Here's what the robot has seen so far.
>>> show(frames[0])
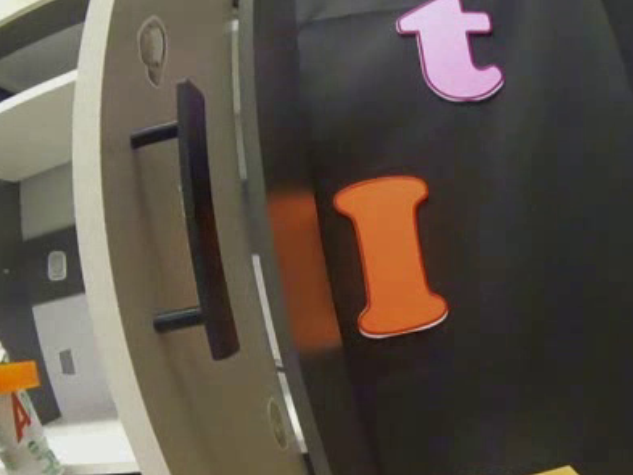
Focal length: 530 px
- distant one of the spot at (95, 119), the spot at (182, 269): The spot at (182, 269)
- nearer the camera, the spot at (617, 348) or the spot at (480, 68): The spot at (617, 348)
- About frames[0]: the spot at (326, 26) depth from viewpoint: 1.10m
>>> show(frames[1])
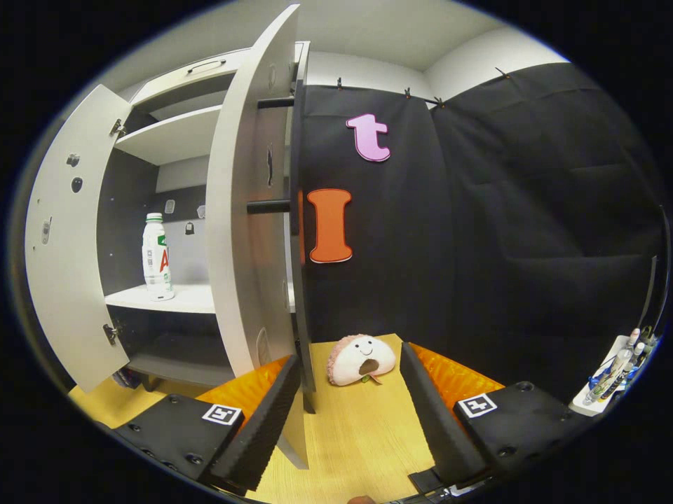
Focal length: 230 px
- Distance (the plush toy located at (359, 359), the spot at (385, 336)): 0.38m
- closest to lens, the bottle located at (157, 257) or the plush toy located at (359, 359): The bottle
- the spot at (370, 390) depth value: 0.54m
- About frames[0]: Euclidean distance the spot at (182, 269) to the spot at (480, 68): 0.95m
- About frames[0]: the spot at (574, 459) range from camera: 0.88m
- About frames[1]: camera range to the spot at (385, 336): 0.92m
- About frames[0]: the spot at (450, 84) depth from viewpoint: 1.04m
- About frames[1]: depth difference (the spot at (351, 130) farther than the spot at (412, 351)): 0.81m
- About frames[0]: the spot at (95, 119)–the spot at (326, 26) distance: 0.98m
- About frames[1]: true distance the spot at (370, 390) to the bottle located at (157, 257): 0.67m
